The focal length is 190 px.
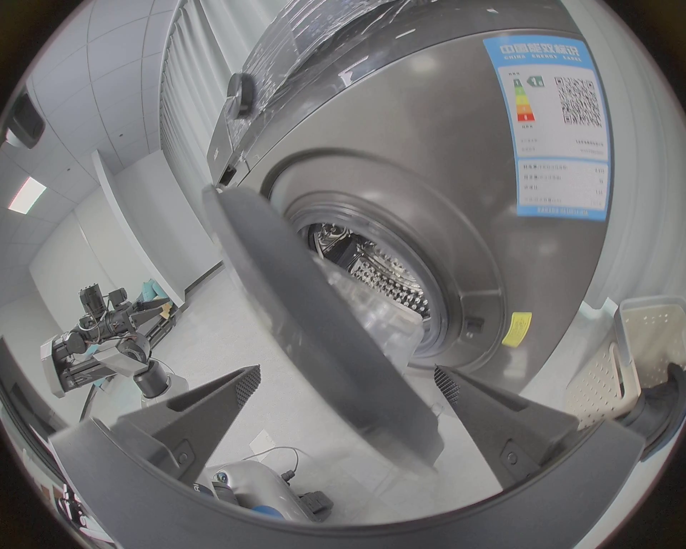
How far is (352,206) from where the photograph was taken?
19.2 centimetres

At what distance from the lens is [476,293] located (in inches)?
6.26

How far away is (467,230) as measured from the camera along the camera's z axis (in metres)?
0.126

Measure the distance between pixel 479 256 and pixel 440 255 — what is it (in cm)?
3.7

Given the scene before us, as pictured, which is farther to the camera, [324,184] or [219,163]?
[219,163]

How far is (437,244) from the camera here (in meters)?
0.157

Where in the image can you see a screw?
(510, 456)

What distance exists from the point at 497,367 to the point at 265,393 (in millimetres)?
905

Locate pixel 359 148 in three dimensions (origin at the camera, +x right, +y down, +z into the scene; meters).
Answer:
(0.013, -0.103, 0.134)

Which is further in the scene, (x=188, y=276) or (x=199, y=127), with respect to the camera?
(x=188, y=276)

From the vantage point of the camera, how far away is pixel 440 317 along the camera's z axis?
21.1 cm

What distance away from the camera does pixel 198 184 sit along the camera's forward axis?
1845 mm

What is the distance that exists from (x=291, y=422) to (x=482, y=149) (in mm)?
873

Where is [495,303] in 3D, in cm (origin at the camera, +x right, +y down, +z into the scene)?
(14.5, 2.8, 14.7)

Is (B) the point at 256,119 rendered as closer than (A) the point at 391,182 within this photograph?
No

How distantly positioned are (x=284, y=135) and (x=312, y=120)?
0.047 meters

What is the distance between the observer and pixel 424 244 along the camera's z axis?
16.7cm

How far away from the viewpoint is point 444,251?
0.156 metres
